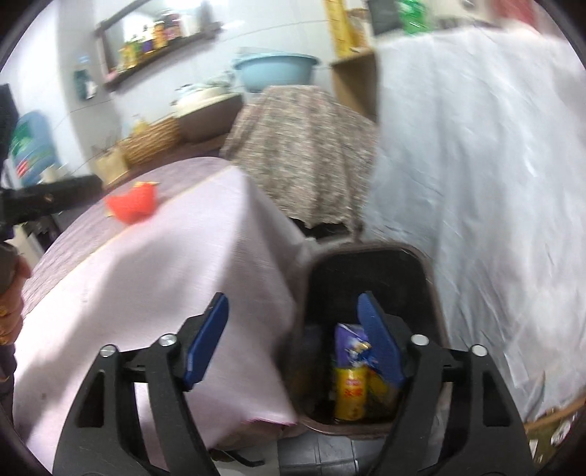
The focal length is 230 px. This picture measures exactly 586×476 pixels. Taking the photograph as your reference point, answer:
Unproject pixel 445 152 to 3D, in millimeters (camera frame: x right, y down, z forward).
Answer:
(276, -154, 321)

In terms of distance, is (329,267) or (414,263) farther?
(329,267)

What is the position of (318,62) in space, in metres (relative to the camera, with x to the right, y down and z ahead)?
(0.100, -0.714, 0.713)

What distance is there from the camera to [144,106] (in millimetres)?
943

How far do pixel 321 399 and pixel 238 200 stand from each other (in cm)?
44.9

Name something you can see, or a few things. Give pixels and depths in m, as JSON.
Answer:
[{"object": "trash bin", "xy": [378, 281], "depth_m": 0.412}]

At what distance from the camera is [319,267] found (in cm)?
39.4

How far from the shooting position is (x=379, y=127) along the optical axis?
54.6cm

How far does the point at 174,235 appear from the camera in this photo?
23.7cm

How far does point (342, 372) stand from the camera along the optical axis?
1.260 ft

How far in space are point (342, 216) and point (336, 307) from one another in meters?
0.553

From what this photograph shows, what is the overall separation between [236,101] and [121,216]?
2.034 ft

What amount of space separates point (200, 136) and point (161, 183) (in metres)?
0.394

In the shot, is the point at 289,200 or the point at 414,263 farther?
the point at 289,200

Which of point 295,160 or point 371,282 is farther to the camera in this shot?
point 295,160

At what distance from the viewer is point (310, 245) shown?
1.621 feet

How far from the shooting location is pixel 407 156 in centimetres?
44.8

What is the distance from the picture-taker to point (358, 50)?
596mm
